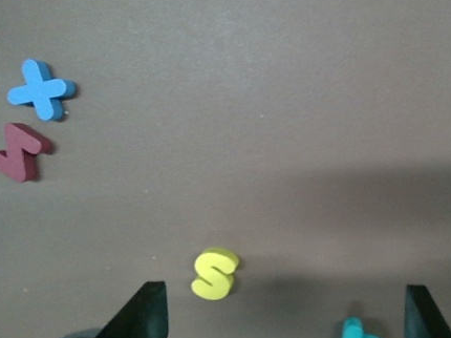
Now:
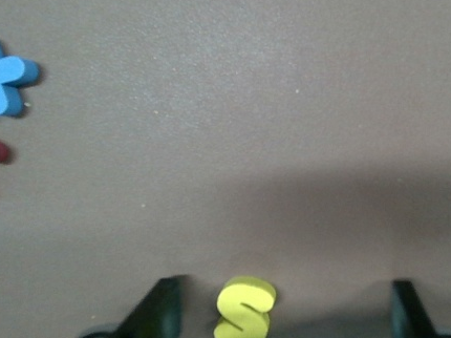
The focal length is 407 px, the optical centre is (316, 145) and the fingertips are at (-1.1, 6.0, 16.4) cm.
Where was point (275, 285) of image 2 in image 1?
[240, 255]
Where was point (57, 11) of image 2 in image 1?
[91, 38]
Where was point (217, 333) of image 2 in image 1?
[194, 286]
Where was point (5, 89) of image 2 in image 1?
[52, 102]
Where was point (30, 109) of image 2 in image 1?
[69, 116]
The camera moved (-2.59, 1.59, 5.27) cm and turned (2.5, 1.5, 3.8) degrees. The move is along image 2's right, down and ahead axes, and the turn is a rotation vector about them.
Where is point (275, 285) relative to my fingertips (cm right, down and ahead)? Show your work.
Same point in image 1: (240, 255)
Lens distortion: small
Without the rotation = (240, 255) rotated by (-2.5, -1.5, -3.8) degrees = (236, 280)
Shift in x = 236 - 275 = -39 px
Pixels from centre = 236 - 316 = -80 px
Depth = (focal length * move right - pixels from centre * move ahead) / shift = (407 * (-2.59) - (-80) * 5.27) / (-39) = (-1054.13 - (-421.6)) / (-39) = -632.53 / (-39) = 16.2 cm
Right of the camera = (x - centre x) * depth / focal length = (275 - 316) * 16.2 / 407 = -1.6 cm
Down from the camera = (y - centre y) * depth / focal length = (285 - 145) * 16.2 / 407 = 5.6 cm
Offset = (right, down, depth) - fingertips = (-1.6, 5.6, 16.2) - (-1.1, 6.0, 16.4) = (-0.5, -0.4, -0.2) cm
Between the fingers? yes
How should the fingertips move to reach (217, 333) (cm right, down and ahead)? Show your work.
Same point in image 1: (194, 286)
Lens distortion: small
Without the rotation = (194, 286) rotated by (-2.5, -1.5, -3.8) degrees = (191, 316)
Shift in x = 191 - 217 = -26 px
Pixels from centre = 191 - 316 = -125 px
Depth = (focal length * move right - pixels from centre * move ahead) / shift = (407 * (-2.59) - (-125) * 5.27) / (-26) = (-1054.13 - (-658.75)) / (-26) = -395.38 / (-26) = 15.2 cm
Right of the camera = (x - centre x) * depth / focal length = (217 - 316) * 15.2 / 407 = -3.7 cm
Down from the camera = (y - centre y) * depth / focal length = (333 - 145) * 15.2 / 407 = 7.0 cm
Offset = (right, down, depth) - fingertips = (-3.7, 7.0, 15.2) - (-1.1, 6.0, 16.4) = (-2.6, 1.0, -1.2) cm
Between the fingers? maybe
